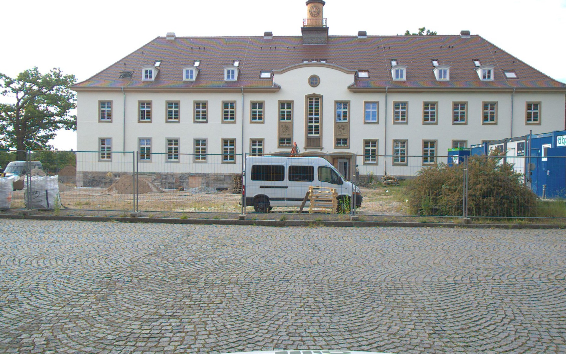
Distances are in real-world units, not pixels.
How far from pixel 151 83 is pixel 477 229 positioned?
43.2 meters

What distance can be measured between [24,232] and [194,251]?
558 cm

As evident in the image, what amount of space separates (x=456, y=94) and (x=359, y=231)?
39.5 meters

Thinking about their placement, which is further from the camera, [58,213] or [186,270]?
[58,213]

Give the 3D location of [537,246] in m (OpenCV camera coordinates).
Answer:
(5.22, 1.44, 9.95)

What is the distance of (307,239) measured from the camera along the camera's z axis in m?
10.7

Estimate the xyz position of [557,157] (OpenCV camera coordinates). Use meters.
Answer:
(10.93, -0.65, 19.25)

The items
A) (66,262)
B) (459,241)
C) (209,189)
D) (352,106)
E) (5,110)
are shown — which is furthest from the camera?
(5,110)

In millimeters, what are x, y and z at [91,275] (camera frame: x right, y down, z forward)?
(-2839, 1393, 6894)

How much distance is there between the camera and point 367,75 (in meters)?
50.6

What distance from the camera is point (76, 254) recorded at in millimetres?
8602

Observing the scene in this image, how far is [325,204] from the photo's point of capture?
67.5 feet

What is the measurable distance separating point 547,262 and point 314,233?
5.52m

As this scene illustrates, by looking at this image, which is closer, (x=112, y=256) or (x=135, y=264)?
(x=135, y=264)

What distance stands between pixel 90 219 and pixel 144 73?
38.8 metres

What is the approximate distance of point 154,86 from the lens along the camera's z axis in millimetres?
49616

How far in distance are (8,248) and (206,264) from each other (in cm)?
431

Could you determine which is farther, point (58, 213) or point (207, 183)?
point (207, 183)

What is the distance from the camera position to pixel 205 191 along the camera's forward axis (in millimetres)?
41296

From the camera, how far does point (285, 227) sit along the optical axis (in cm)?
1409

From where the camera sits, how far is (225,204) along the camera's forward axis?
2702cm

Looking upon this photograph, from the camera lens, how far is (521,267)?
7749 millimetres

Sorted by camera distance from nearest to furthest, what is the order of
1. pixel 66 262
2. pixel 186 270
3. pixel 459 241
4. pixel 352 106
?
pixel 186 270 → pixel 66 262 → pixel 459 241 → pixel 352 106
